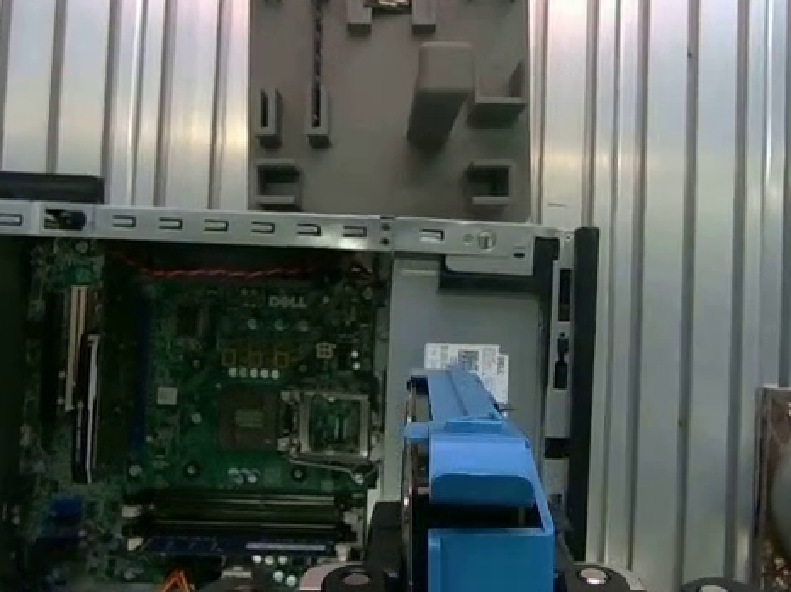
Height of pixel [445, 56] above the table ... 148 millimeters.
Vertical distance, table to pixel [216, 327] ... 20 millimeters.
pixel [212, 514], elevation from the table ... 27 millimeters.
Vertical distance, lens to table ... 502 millimeters.
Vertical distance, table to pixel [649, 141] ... 0 millimeters.
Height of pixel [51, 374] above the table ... 26 millimeters.
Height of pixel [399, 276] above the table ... 161 millimeters.
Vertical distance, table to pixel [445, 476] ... 383 millimeters.
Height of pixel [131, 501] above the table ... 33 millimeters.
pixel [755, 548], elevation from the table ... 0 millimeters.
